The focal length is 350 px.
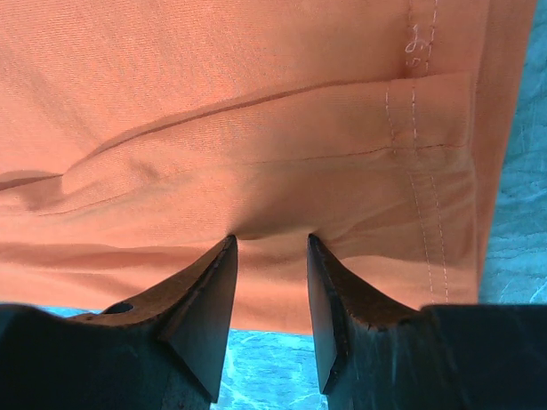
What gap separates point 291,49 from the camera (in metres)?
0.096

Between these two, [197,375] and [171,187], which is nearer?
[197,375]

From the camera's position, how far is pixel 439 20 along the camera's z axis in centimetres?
8.2

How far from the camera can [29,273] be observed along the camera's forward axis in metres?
0.205

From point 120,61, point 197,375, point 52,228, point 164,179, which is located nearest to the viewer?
point 197,375

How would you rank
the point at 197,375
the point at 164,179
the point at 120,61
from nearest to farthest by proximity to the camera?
the point at 197,375 < the point at 120,61 < the point at 164,179

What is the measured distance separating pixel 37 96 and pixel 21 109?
0.042 ft

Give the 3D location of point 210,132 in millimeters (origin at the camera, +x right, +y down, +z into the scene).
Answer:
(-21, -24, 117)

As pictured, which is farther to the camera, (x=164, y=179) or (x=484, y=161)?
(x=164, y=179)

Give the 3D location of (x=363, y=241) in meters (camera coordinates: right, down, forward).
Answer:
(0.037, 0.015, 0.141)

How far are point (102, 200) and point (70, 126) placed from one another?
1.23 inches

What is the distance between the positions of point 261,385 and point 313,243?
8.25 inches

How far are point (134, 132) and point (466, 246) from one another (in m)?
0.131

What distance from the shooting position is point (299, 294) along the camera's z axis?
177 millimetres

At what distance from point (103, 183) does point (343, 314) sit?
0.369ft

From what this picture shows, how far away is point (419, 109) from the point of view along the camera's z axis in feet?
0.301

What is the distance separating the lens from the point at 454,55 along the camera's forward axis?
86 mm

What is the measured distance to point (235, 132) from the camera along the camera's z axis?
0.115 meters

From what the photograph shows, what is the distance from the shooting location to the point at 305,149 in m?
0.113

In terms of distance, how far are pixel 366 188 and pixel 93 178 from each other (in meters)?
0.107

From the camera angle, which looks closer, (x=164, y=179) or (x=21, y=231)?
(x=164, y=179)

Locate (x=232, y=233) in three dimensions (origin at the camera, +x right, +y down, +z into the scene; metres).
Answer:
(-0.018, 0.012, 0.153)

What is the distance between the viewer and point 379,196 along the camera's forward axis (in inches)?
4.86
